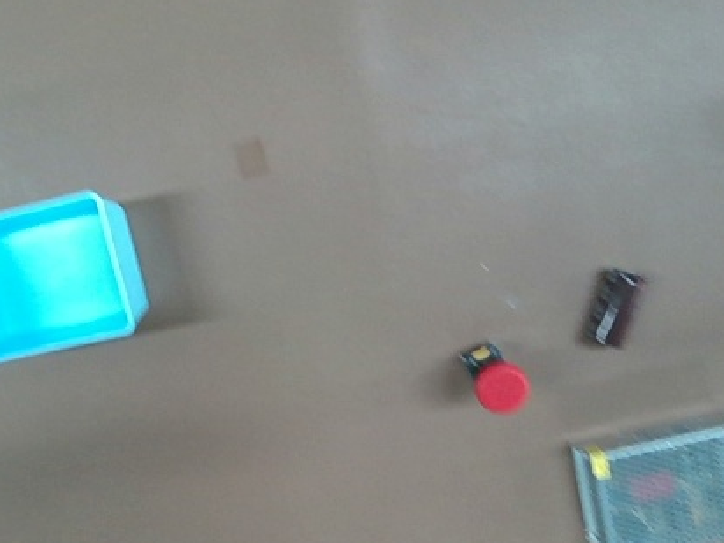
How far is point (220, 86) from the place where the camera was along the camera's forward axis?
0.554 m

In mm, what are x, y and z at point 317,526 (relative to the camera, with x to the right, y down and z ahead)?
(-40, 229, 594)

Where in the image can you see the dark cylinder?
[614, 306]

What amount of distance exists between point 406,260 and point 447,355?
0.088m

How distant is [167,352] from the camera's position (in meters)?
0.573

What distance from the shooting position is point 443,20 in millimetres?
557

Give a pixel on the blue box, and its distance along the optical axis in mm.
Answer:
(34, 278), 562 mm

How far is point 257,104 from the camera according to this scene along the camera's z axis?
55.6 cm

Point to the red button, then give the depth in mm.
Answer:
[496,387], 510 mm

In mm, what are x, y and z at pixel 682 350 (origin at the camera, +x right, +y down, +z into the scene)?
(267, 67, 591)

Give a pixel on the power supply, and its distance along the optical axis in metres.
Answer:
(661, 492), 0.564 metres

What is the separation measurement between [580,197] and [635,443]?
0.206 meters

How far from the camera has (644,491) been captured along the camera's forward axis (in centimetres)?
56.3

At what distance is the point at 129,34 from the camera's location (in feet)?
1.793

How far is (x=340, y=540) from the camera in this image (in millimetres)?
597

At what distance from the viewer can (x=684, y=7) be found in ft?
1.849

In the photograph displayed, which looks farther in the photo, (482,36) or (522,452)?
(522,452)

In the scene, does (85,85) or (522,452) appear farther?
(522,452)

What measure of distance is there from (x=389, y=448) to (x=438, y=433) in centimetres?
4.5

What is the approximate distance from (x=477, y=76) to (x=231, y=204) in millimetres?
222
